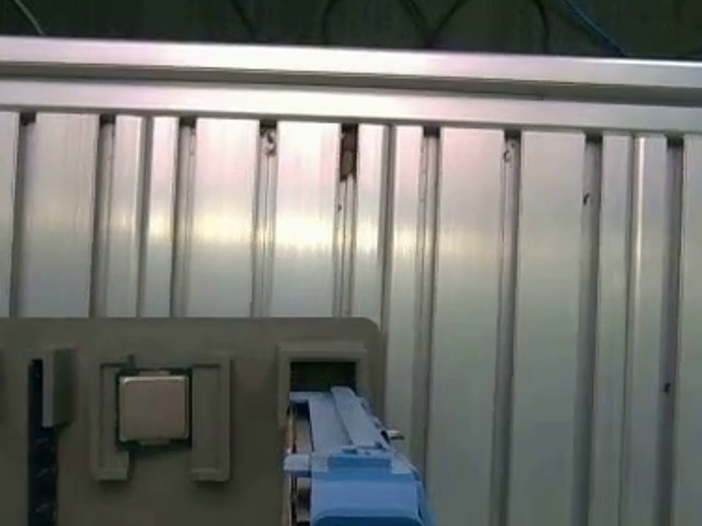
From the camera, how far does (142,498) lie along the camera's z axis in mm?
340

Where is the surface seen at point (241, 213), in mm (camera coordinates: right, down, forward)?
(-54, -24, 364)

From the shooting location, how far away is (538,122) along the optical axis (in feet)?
1.230

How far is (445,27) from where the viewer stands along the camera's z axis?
1.254 metres

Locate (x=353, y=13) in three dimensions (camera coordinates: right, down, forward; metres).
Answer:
(0.003, -0.408, 1.247)

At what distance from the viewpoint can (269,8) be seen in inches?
48.86

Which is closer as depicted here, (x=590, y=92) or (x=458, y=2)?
(x=590, y=92)

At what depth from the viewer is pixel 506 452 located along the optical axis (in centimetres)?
36.2

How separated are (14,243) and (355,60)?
192 millimetres

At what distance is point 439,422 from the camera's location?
14.17 inches

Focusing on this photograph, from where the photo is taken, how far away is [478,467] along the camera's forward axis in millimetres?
359

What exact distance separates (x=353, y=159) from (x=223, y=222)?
0.236ft

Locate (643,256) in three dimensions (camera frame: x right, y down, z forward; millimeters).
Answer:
(143, -3, 373)

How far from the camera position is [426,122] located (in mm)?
372

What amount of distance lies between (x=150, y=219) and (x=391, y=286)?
122 mm

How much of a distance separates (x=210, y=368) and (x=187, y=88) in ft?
0.456

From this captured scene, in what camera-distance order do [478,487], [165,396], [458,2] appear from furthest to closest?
[458,2] > [478,487] > [165,396]

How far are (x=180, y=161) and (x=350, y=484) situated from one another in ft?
0.901

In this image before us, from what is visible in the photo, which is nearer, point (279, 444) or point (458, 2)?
point (279, 444)

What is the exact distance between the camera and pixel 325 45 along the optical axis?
48.90 inches

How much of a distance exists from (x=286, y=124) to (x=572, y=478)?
0.223 m

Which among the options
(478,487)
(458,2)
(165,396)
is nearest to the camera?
(165,396)
